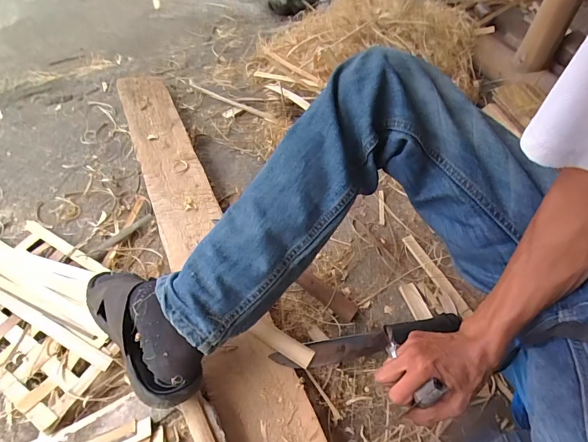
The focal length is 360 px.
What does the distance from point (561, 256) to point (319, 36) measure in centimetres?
89.1

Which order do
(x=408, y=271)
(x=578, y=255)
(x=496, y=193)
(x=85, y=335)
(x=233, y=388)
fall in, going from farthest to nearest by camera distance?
(x=408, y=271), (x=85, y=335), (x=233, y=388), (x=496, y=193), (x=578, y=255)

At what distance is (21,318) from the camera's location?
593mm

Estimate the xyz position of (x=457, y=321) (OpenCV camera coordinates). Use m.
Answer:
(0.273, 0.168, 0.600)

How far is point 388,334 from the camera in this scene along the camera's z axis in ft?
1.89

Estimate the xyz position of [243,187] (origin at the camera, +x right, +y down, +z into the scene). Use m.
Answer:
(-0.117, -0.078, 0.824)

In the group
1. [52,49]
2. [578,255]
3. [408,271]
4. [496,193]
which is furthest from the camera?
[52,49]

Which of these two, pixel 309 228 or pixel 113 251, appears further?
pixel 113 251

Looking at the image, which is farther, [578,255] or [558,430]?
[578,255]

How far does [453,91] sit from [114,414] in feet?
1.89

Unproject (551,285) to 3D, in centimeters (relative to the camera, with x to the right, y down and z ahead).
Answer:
(26.6, 6.7, 37.0)

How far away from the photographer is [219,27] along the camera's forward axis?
1.41 metres

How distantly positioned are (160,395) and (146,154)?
1.820 feet

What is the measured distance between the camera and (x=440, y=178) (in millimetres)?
442

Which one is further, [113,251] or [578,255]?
[113,251]

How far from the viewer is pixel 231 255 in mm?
441

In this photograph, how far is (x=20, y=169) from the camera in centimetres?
83.8

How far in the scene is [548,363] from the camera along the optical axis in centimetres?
33.1

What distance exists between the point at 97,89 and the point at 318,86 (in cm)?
64.7

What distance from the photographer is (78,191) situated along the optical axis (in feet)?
2.64

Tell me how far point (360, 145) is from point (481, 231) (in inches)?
7.12

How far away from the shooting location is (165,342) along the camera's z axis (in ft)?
1.38

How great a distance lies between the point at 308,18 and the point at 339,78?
2.629 ft
